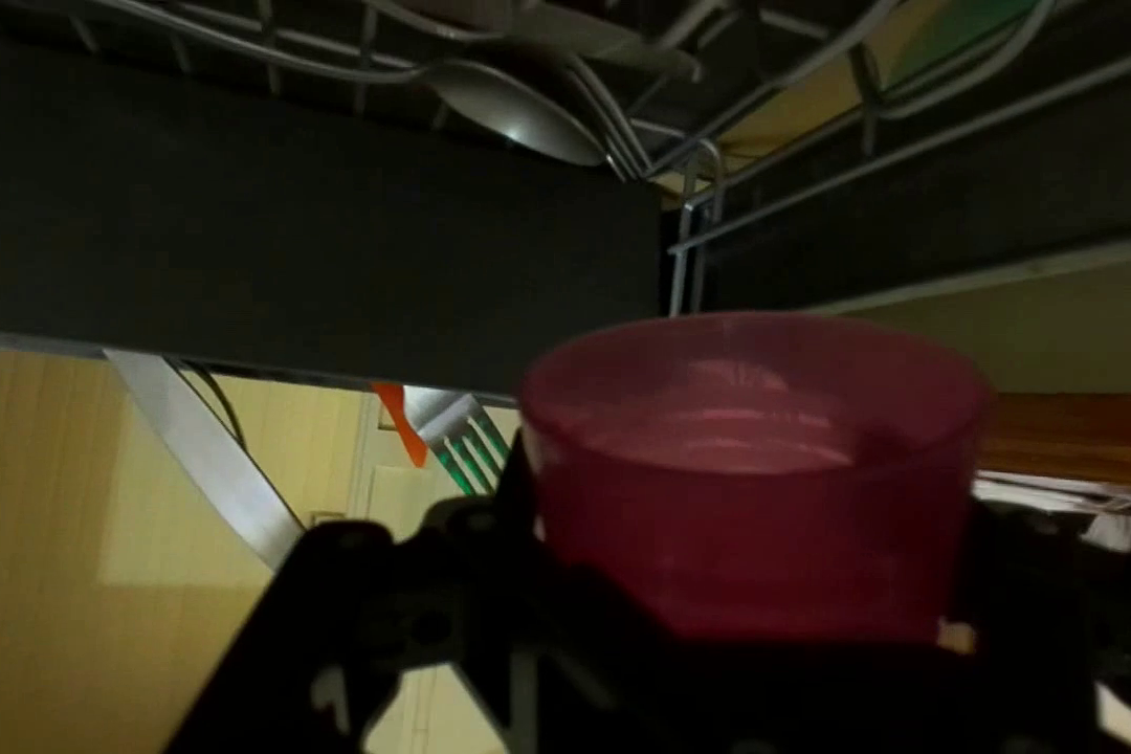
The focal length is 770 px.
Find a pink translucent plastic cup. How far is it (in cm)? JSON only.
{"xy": [751, 438], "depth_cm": 17.6}
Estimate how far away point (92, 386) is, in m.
2.451
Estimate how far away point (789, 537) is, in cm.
11.1
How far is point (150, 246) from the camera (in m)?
0.273
